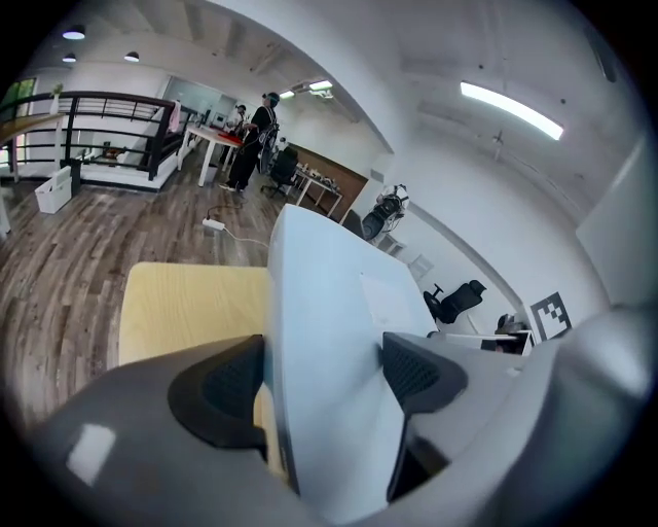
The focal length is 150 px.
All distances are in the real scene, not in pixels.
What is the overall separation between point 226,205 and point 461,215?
149.05 inches

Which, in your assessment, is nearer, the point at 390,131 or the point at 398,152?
the point at 390,131

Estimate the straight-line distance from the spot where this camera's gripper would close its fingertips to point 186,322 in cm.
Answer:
21.8

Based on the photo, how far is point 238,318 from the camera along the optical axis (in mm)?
221

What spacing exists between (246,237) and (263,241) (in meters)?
0.211

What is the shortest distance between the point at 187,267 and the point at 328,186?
157.96 inches

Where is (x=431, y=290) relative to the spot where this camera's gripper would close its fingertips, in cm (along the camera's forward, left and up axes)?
(243.9, -200.3, -52.0)

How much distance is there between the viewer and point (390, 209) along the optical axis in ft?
7.513

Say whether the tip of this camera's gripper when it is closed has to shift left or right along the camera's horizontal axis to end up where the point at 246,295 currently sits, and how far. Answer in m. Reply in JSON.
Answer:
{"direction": "left", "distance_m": 0.147}

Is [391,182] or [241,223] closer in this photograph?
[241,223]

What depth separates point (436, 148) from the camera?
230.4 centimetres

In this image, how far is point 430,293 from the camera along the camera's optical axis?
7.704 feet

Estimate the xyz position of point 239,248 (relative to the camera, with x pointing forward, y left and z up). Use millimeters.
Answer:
(1442, 852, 118)

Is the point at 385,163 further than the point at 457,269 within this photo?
Yes

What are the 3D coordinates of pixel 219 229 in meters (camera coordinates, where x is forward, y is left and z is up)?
(1.447, 1.105, 0.331)

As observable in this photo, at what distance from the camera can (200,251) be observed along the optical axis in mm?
1127

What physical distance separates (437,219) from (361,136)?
10.508 feet

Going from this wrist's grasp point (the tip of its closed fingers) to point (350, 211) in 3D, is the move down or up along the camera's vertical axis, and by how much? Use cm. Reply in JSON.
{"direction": "up", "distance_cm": 57.3}

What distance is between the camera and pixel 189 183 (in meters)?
1.768

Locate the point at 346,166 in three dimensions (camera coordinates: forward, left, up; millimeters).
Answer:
(4025, -655, 2697)

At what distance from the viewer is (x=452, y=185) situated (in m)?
2.201

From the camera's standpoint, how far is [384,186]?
124.24 inches

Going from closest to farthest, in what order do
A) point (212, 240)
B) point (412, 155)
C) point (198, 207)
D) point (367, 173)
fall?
point (212, 240), point (198, 207), point (412, 155), point (367, 173)

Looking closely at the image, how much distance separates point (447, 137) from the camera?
2.114m

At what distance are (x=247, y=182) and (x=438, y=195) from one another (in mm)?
3548

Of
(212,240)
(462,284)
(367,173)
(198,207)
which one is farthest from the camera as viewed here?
(367,173)

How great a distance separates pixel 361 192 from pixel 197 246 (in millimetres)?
3486
